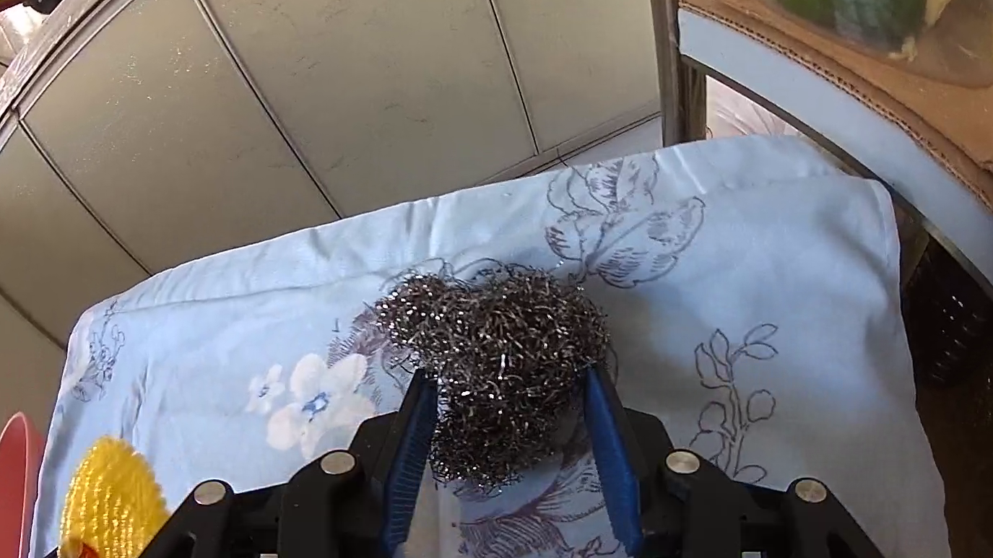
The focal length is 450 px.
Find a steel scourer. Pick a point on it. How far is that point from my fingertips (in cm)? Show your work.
Where the fingertips would meet: at (511, 387), depth ≈ 12.9 cm
Steel scourer: at (500, 358), depth ≈ 11.1 cm
Forward = object depth - fingertip depth = 11.1 - 12.9 = -1.8 cm
Right of the fingertips ≈ -0.3 cm
Down from the fingertips ≈ -1.3 cm
Total distance = √(forward² + right² + down²) = √((-1.8)² + (-0.3)² + (-1.3)²) = 2.2 cm
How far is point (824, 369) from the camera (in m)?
0.11
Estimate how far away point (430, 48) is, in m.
0.64
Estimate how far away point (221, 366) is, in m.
0.18
